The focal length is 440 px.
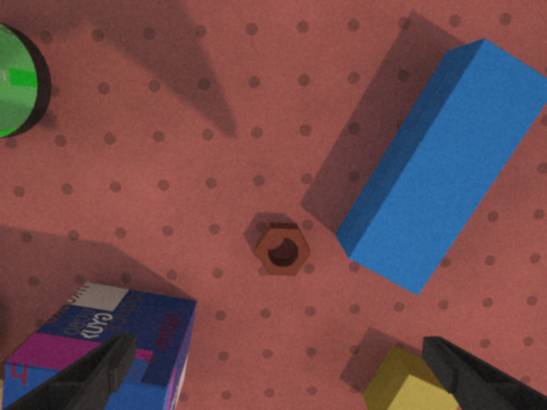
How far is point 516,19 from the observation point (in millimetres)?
225

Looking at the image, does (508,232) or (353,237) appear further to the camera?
(508,232)

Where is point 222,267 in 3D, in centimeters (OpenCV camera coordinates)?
(-2.9, 3.5, 24.9)

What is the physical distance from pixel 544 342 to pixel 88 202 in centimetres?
27.5

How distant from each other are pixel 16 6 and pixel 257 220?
0.529 ft

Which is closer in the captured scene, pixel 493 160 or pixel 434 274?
pixel 493 160

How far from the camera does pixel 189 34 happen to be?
0.224 metres

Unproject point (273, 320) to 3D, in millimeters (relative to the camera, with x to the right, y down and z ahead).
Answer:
(0, 67, 257)

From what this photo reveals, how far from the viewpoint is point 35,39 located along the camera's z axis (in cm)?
22.3

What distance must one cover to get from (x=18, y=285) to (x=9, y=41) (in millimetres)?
132

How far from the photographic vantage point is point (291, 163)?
23.8 cm

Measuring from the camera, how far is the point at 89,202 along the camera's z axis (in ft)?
0.788

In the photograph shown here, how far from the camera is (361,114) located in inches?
9.19

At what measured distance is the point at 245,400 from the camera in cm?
26.7

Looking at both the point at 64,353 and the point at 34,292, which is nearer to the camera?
the point at 64,353

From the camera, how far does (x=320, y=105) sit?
0.232 m

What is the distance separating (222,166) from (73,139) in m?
0.079
